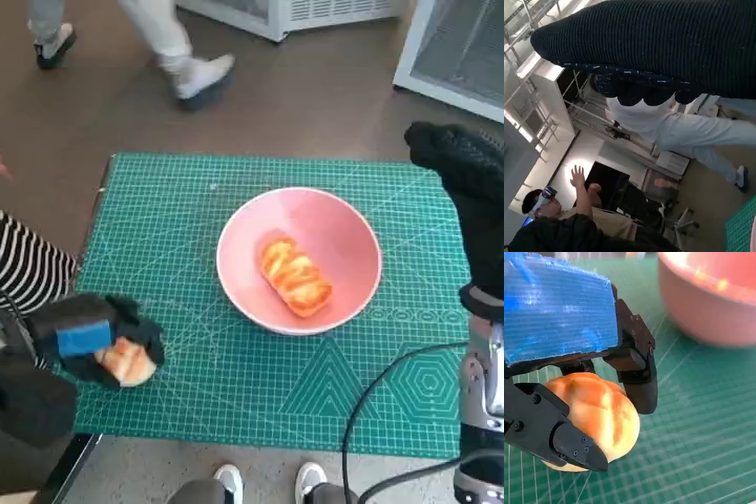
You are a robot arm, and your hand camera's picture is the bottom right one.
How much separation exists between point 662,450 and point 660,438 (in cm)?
1.2

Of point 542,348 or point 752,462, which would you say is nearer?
point 542,348

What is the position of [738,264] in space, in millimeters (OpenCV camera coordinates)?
(159, -165, 308)

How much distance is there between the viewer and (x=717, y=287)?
0.600ft

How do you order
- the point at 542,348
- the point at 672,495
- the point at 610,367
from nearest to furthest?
the point at 542,348, the point at 672,495, the point at 610,367

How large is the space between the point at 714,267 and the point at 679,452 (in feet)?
0.920

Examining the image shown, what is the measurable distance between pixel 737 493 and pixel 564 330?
0.189 meters

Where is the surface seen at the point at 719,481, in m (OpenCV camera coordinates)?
(0.076, 0.087, 0.176)

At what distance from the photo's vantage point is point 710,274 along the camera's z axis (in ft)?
1.056

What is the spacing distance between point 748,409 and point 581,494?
18.8 centimetres

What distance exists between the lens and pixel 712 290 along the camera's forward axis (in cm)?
18.4

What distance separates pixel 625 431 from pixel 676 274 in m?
0.157

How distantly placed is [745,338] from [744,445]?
110 millimetres

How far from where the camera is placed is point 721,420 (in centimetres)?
21.4

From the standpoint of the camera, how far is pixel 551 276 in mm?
59

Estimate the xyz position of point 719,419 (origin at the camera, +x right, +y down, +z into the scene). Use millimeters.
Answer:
(91, 43, 214)

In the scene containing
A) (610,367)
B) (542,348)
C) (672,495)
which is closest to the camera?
(542,348)

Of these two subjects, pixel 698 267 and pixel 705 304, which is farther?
pixel 698 267

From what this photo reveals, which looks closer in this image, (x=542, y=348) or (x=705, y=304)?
(x=542, y=348)

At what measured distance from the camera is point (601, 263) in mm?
397

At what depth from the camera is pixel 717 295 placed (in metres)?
0.185

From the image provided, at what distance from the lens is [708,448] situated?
193mm

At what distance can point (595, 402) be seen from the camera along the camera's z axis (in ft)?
0.390
